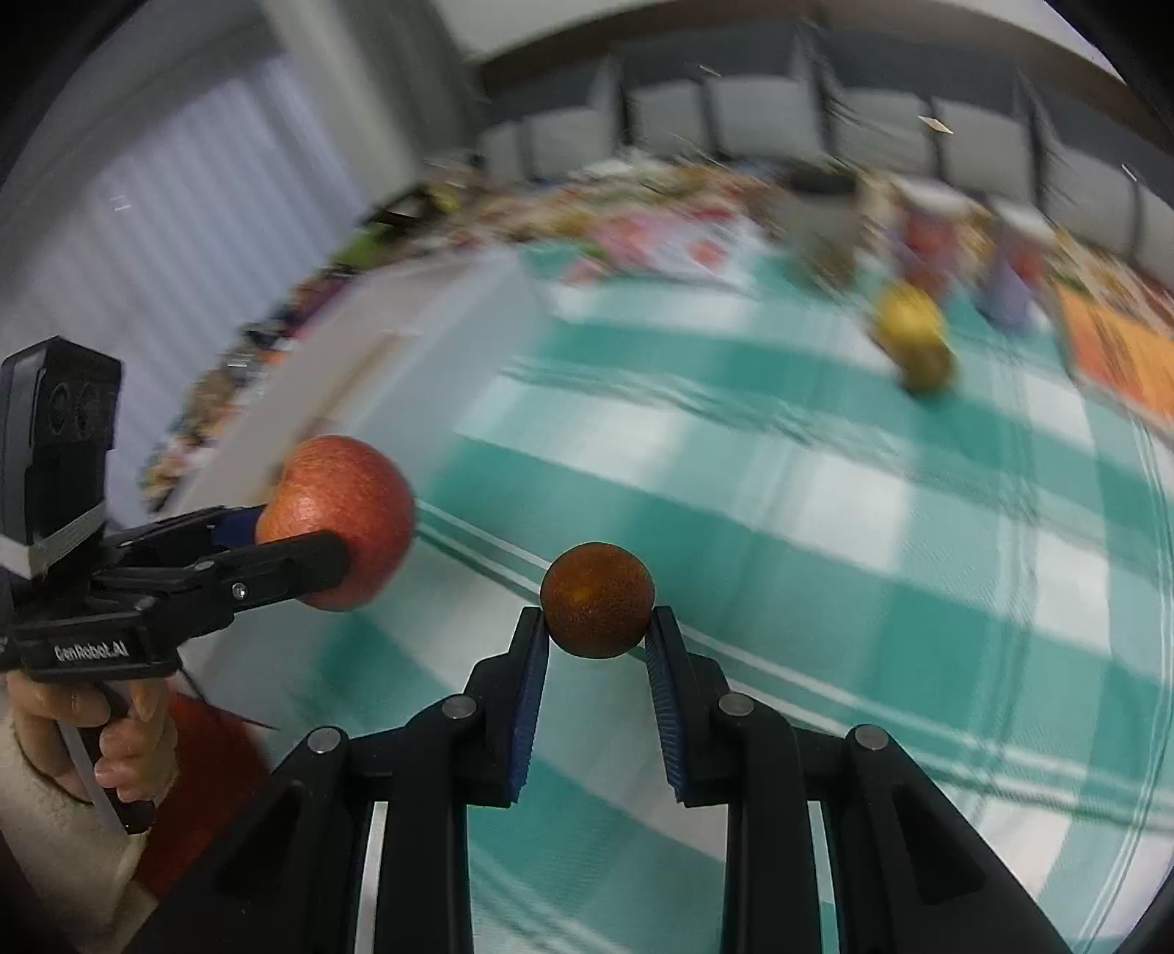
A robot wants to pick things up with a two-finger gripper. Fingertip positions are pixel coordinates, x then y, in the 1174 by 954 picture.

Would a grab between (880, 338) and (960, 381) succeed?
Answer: No

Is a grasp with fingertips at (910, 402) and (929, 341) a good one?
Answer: No

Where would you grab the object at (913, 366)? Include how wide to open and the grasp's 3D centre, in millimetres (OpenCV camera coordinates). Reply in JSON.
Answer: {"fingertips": [[879, 350], [953, 337]], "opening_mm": 82, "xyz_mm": [256, -127, 272]}

